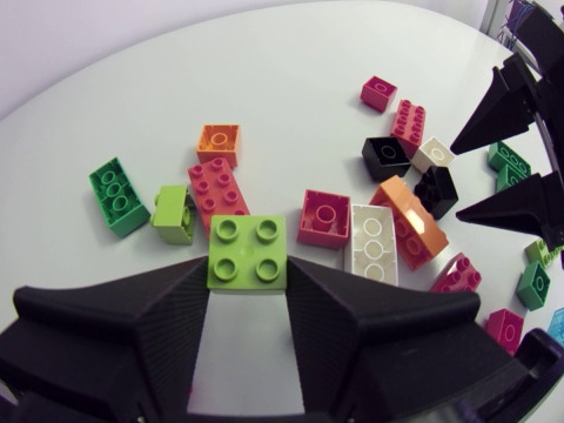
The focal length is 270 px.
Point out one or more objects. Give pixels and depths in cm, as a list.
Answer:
- lime square brick [247,249]: 10.6 cm
- dark green brick [119,199]: 17.5 cm
- red brick [219,190]: 18.3 cm
- small lime brick [173,214]: 16.0 cm
- orange square brick [219,141]: 21.2 cm

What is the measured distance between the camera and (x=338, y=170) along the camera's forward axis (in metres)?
0.22

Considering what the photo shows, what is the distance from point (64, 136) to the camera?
0.775 ft

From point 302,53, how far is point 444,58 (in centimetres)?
28.1

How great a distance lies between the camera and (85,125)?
24.5 cm

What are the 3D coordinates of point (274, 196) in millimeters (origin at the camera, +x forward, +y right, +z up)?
(205, -6, 11)

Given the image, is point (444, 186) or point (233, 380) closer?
point (233, 380)

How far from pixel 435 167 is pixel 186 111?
9.63 inches

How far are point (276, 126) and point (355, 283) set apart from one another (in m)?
0.20

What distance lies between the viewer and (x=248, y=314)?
0.531 ft

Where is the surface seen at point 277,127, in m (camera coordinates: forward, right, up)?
(0.243, -0.003, 0.079)

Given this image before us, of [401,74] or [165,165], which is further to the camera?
[401,74]

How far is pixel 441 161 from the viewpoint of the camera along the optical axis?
20.6 centimetres

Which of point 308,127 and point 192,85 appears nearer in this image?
point 308,127

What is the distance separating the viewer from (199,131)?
23.8cm

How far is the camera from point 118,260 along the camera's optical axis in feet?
0.56

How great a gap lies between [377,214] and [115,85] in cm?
35.7

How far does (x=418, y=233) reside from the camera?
6.27 inches
